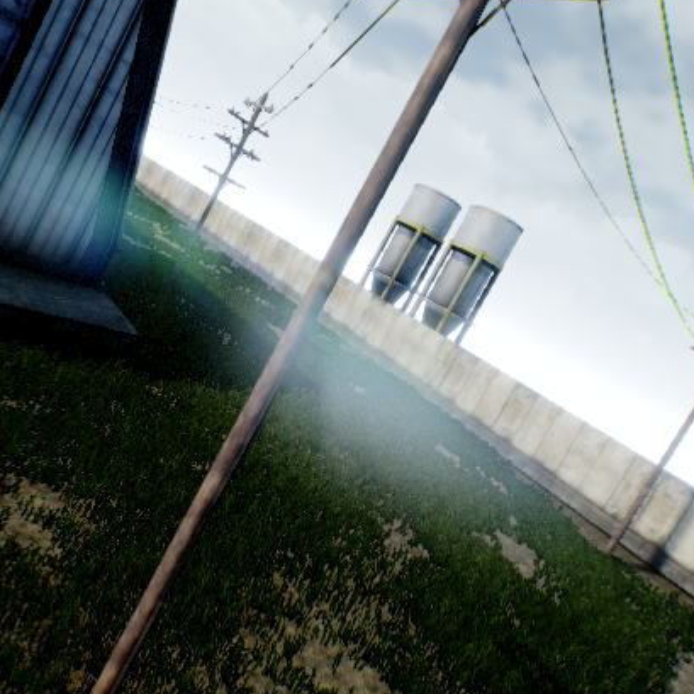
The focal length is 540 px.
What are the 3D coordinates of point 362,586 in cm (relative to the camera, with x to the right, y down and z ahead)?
(27, 460, 1120)

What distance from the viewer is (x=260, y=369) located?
20.0 metres

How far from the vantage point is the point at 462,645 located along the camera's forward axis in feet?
34.6

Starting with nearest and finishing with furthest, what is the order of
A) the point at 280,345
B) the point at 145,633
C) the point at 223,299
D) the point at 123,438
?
1. the point at 280,345
2. the point at 145,633
3. the point at 123,438
4. the point at 223,299

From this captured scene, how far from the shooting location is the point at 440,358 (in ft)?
103

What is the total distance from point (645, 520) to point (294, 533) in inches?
759

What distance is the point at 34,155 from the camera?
14.3 m

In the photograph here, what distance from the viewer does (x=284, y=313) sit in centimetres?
3497

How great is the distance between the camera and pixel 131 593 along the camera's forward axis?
8002 mm

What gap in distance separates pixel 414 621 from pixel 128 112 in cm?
1509

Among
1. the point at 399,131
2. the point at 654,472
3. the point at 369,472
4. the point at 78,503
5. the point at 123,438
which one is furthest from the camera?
the point at 654,472

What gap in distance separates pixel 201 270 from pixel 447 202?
1978 centimetres

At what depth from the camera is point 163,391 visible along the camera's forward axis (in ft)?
47.5

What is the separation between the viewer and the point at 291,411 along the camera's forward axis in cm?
1781

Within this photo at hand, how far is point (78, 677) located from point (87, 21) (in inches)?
585

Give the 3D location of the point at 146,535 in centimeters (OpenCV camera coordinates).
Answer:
(-321, 295, 889)

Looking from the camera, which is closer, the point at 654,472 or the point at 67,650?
the point at 67,650

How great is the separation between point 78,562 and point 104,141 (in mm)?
12404

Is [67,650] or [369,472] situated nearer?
[67,650]

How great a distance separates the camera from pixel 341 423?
1929 centimetres

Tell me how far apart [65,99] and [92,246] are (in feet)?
14.7

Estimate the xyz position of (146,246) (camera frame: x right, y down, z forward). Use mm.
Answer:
(-12045, -6097, 31624)

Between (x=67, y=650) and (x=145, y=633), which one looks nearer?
(x=145, y=633)
